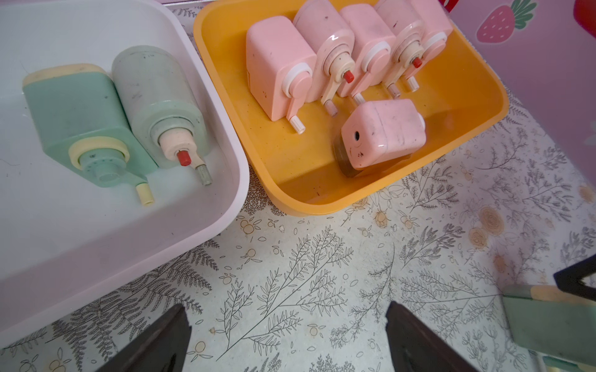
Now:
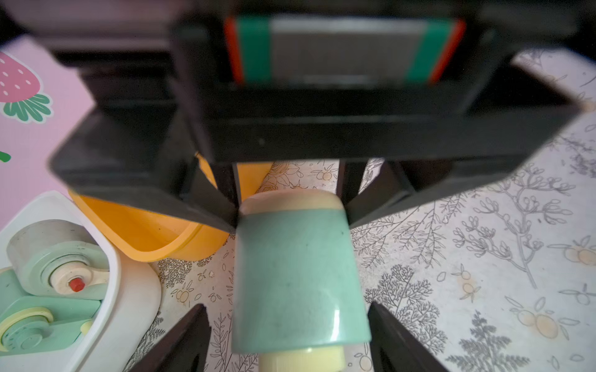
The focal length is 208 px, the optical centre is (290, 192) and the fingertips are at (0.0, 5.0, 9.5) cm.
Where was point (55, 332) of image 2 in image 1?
[123, 177]
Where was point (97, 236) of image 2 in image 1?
[229, 127]
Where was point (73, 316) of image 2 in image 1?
[136, 168]
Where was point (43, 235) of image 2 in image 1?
[169, 76]
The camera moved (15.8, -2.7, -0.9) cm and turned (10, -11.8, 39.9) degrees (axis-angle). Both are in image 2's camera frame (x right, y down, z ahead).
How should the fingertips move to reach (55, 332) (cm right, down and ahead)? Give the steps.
In image 1: (123, 177)
Lens distortion: small
With the camera's turn undone = (123, 177) rotated by (-10, 11.8, -39.9) degrees = (213, 299)
Shift in x = 213 − 55 = 158 px
Pixels from centre = 213 − 290 = -77 px
Depth = (focal length × move right − pixels from centre × move ahead) ÷ shift = (208 × 15.8 − (-77) × (-0.9)) ÷ 158 = (3286.4 − 69.3) ÷ 158 = 3217.1 ÷ 158 = 20.4 cm
Right of the camera ≈ -23.2 cm
Down from the camera ≈ 12.9 cm
From the fingertips = (right, down, depth) − fingertips = (-23.2, 12.9, 20.4) − (0.0, 5.0, 9.5) = (-23.2, 7.9, 10.9) cm
Between the fingers? no
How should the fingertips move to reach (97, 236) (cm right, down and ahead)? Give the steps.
In image 1: (229, 127)
Lens distortion: small
With the camera's turn undone = (229, 127) rotated by (-10, 11.8, -39.9) degrees = (258, 201)
Shift in x = 258 − 97 = 161 px
Pixels from centre = 258 − 290 = -32 px
Depth = (focal length × move right − pixels from centre × move ahead) ÷ shift = (208 × 15.8 − (-32) × (-0.9)) ÷ 161 = (3286.4 − 28.8) ÷ 161 = 3257.6 ÷ 161 = 20.2 cm
Right of the camera ≈ -18.7 cm
Down from the camera ≈ 4.0 cm
From the fingertips = (right, down, depth) − fingertips = (-18.7, 4.0, 20.2) − (0.0, 5.0, 9.5) = (-18.7, -1.0, 10.7) cm
Between the fingers? no
